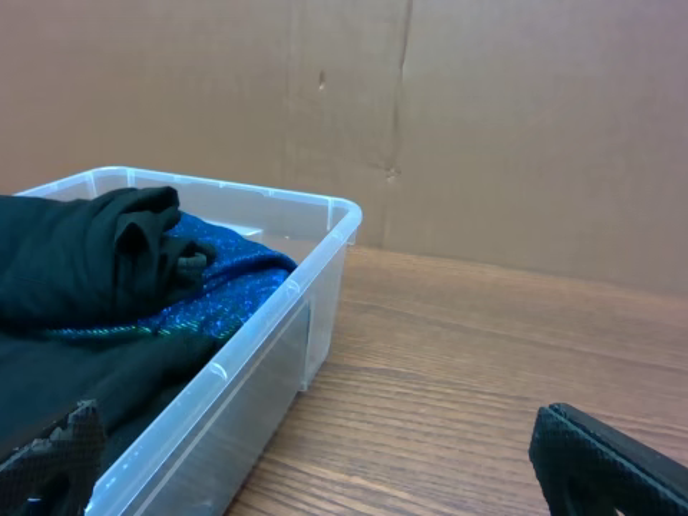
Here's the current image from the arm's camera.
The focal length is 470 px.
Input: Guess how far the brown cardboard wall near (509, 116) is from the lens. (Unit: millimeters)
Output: 556
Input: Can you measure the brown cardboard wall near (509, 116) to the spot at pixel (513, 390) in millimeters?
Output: 324
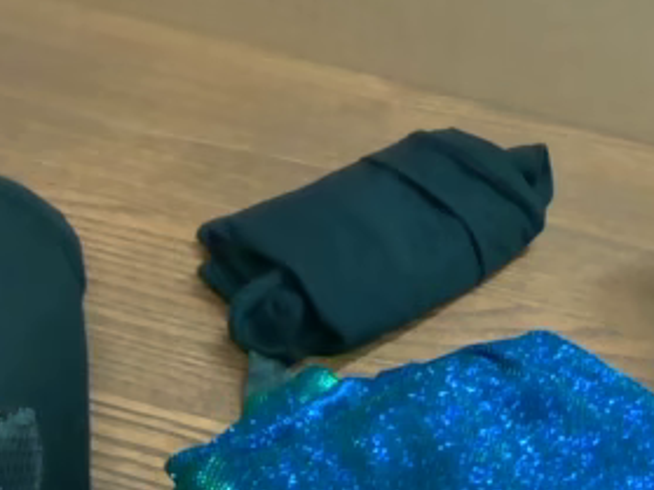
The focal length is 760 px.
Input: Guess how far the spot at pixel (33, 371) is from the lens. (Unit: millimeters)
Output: 251
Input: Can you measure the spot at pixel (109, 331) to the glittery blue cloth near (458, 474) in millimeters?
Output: 179
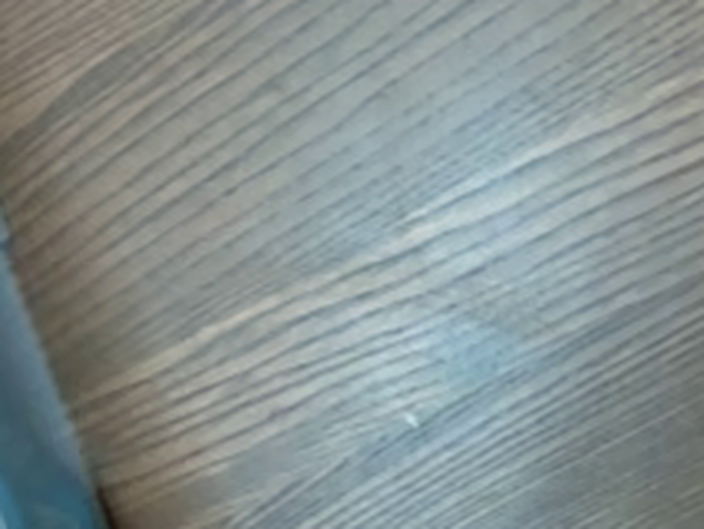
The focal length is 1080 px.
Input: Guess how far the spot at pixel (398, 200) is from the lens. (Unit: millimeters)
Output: 431
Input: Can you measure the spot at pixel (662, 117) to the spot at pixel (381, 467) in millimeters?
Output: 176
